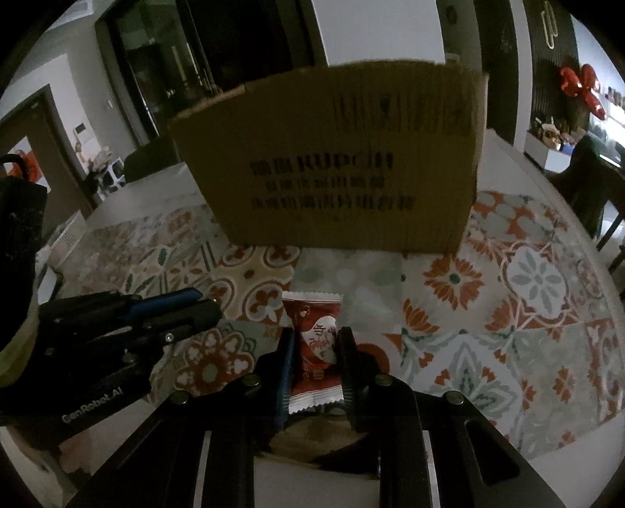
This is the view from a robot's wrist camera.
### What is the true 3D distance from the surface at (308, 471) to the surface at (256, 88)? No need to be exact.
roughly 229 millimeters

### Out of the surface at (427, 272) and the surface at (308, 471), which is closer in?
The surface at (308, 471) is closer.

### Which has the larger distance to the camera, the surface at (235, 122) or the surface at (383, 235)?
It's the surface at (383, 235).

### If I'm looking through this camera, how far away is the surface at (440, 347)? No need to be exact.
The surface at (440, 347) sits about 139 millimeters away.

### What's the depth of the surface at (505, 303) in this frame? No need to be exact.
It's about 143 millimeters away.

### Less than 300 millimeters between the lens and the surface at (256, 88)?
yes

